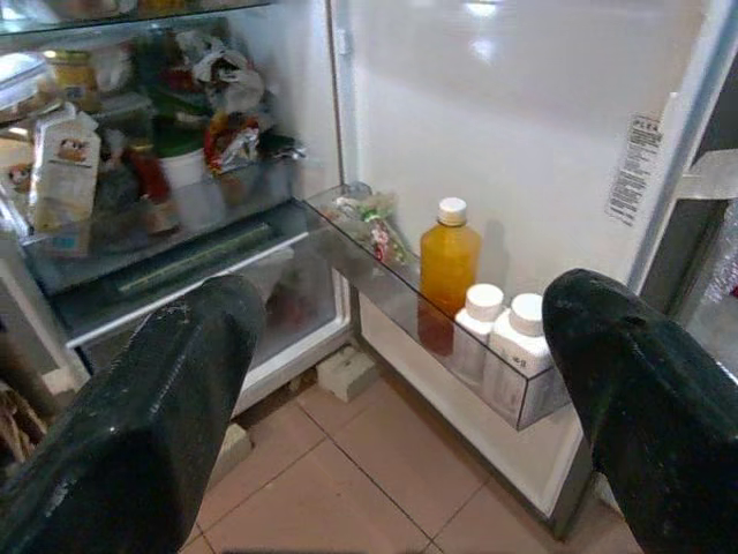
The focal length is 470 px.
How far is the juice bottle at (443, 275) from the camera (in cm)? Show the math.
Physical size: about 5.6 cm
Edge pixels: (421, 275), (474, 277)
Size in the image = sqrt((474 - 421)^2 + (277 - 275)^2) = 53 px
Depth = focal length * physical size / size in the image = 470 * 5.6 / 53 = 49.7 cm
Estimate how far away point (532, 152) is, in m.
0.47
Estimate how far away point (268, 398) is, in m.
0.99
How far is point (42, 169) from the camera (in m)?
0.64
